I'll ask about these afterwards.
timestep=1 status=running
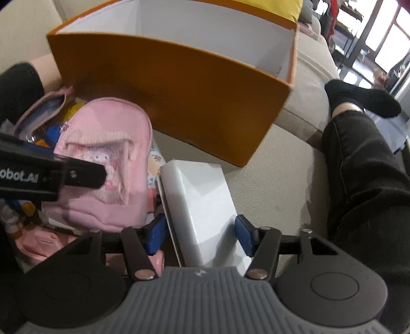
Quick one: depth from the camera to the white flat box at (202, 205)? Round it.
5 in
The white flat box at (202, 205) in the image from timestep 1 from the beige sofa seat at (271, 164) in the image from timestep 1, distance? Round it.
5 in
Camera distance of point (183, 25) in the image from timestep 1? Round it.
11 in
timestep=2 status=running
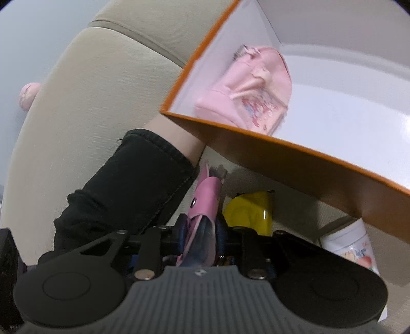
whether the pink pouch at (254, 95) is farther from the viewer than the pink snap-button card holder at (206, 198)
Yes
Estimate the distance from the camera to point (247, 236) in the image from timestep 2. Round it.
3 in
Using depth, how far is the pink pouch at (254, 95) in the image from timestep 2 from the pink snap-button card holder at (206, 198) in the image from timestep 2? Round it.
4 in
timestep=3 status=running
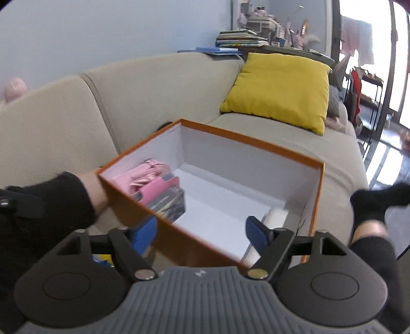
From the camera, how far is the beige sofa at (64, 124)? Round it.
13 in
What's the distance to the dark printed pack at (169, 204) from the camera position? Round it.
12 in
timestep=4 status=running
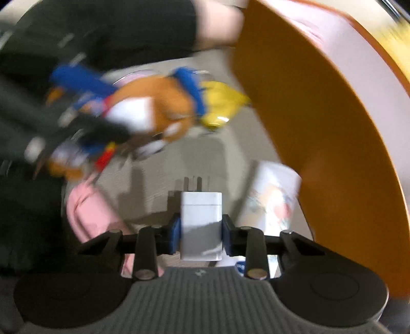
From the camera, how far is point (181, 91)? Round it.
4 in
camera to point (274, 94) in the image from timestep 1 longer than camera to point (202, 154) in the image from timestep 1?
No
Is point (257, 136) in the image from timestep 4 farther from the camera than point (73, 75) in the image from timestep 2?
No
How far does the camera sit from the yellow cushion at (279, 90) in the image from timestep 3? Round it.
28 in
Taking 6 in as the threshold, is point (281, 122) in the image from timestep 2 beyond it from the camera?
Yes
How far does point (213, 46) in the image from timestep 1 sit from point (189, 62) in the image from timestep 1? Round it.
9 in
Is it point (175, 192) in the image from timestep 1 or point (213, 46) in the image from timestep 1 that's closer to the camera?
Point (175, 192) in the image from timestep 1
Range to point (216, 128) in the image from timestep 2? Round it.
5 in
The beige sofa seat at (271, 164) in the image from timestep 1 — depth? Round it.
9 in
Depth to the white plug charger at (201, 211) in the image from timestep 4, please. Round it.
5 in
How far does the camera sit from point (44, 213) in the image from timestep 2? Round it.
11 in
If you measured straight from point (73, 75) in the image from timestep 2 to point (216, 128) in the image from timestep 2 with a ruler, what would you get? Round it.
13 in
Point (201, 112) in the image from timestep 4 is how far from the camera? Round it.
5 in
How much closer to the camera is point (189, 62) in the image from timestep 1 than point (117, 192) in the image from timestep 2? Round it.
4 in
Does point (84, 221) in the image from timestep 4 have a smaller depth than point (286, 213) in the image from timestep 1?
Yes
